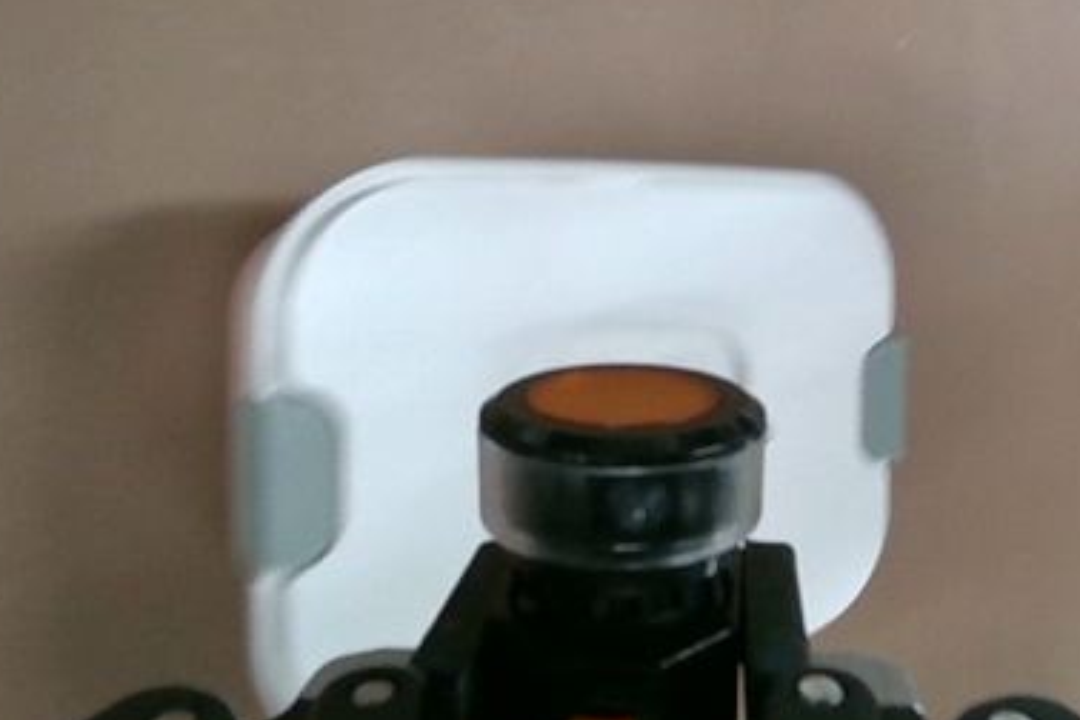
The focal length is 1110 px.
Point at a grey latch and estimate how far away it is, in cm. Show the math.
Position in the image: (284, 427)
Edges: (287, 395), (287, 570)
Span in the image = 570 − 395 = 175 px
True span ≈ 6.4 cm
Distance from the camera = focal length × true span ÷ span in the image = 1110 × 6.4 ÷ 175 = 40.6 cm
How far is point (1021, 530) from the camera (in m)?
0.903
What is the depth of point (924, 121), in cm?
81.8
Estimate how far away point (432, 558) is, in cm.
44.1
